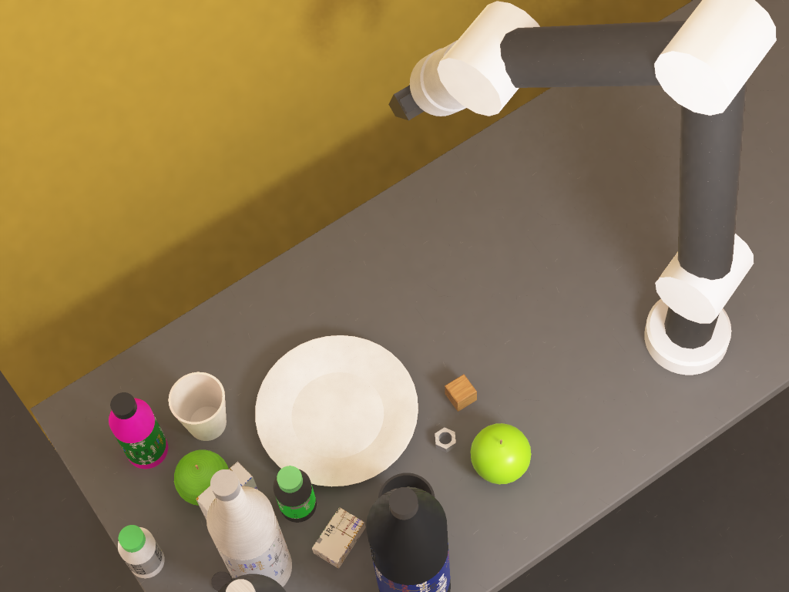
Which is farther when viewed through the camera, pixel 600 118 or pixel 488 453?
pixel 600 118

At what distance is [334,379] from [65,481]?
932mm

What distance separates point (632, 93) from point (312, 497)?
0.761 m

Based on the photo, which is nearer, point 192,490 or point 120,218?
point 192,490

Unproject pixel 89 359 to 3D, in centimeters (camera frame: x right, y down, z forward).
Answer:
(-46.6, 9.7, 225.5)

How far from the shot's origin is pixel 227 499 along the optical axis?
1.564m

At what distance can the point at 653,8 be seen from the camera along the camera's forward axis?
8.162 ft

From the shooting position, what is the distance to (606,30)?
1.481 meters

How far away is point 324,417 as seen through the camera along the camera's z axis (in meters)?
1.912

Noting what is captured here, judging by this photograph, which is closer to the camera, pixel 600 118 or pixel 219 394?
pixel 219 394

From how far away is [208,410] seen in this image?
1.925m

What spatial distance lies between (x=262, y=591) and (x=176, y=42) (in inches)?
27.11

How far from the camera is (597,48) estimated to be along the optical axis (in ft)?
4.848

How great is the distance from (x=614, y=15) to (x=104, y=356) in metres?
0.992

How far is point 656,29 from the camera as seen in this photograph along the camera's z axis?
4.750 feet

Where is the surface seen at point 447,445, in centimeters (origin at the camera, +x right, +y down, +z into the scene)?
(6.7, 19.0, 187.5)

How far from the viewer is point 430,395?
192.3cm

